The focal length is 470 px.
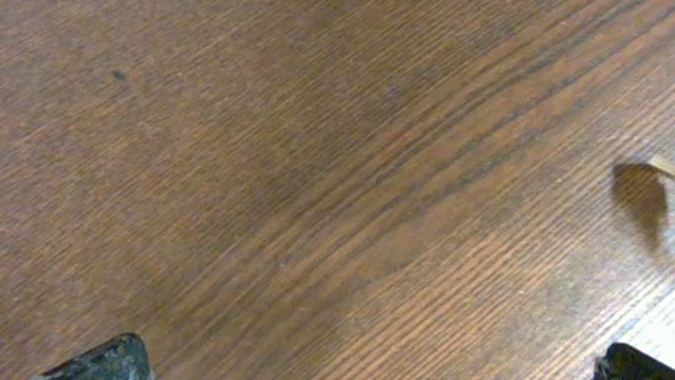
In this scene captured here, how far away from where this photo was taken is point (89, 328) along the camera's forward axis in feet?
0.523

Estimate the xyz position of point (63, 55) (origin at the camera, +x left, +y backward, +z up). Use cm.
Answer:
(10.1, -18.5, 5.0)

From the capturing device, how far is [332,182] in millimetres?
167

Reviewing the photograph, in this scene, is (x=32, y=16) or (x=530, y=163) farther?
(x=32, y=16)

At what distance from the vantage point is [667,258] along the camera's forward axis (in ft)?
0.504

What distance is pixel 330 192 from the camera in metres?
0.166

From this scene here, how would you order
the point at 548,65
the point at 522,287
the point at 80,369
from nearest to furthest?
1. the point at 80,369
2. the point at 522,287
3. the point at 548,65

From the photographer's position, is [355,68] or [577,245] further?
[355,68]

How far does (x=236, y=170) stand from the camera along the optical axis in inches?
6.71

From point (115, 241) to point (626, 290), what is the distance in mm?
176

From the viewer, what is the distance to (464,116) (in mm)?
171

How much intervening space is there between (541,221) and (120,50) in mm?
167

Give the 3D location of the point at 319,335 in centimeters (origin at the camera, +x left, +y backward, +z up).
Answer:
(0.6, -15.4, -4.8)

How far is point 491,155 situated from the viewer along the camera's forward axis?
0.546ft

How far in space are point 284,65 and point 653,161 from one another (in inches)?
5.51

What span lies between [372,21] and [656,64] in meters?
0.112

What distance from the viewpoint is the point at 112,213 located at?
0.554 ft

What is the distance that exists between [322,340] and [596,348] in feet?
0.300

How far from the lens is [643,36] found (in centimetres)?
17.5

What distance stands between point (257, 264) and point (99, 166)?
0.219 feet

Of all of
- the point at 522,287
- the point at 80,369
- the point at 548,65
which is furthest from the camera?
the point at 548,65

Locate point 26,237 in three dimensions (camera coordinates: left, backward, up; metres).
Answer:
(0.104, -0.168, -0.016)

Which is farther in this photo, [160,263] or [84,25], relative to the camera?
[84,25]
